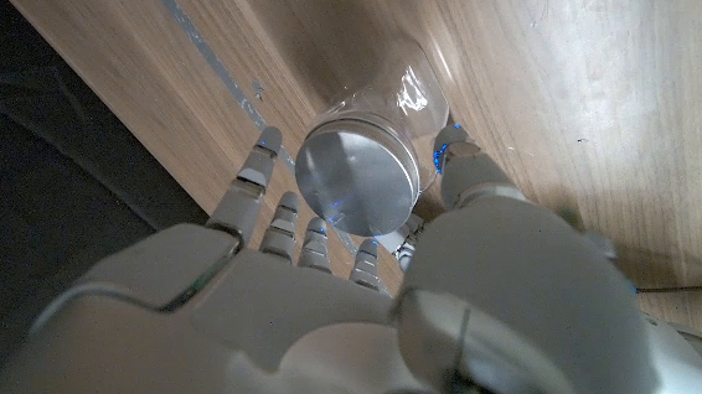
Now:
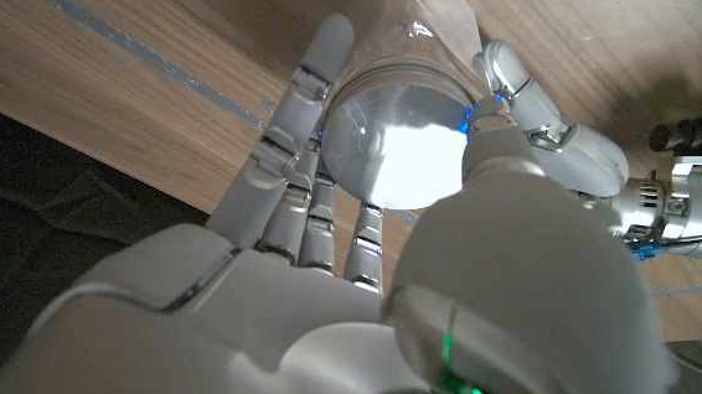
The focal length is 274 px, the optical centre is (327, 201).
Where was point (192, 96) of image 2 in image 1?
[191, 49]
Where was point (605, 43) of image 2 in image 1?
[521, 158]
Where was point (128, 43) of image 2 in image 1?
out of view
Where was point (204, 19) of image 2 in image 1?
out of view
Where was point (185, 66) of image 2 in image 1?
[195, 21]
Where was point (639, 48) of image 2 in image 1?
[541, 172]
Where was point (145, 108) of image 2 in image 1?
[142, 39]
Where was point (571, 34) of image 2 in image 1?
[500, 139]
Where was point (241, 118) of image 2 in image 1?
[228, 89]
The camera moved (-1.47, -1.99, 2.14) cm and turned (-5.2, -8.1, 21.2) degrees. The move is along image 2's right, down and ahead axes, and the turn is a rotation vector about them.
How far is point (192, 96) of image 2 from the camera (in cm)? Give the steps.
Same point in image 1: (191, 49)
Lens distortion: small, but non-square pixels can throw off triangulation
Estimated depth ≈ 23.9 cm
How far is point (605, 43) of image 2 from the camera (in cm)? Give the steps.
Same point in image 1: (521, 158)
Lens distortion: small, but non-square pixels can throw off triangulation
Estimated depth ≈ 17.6 cm
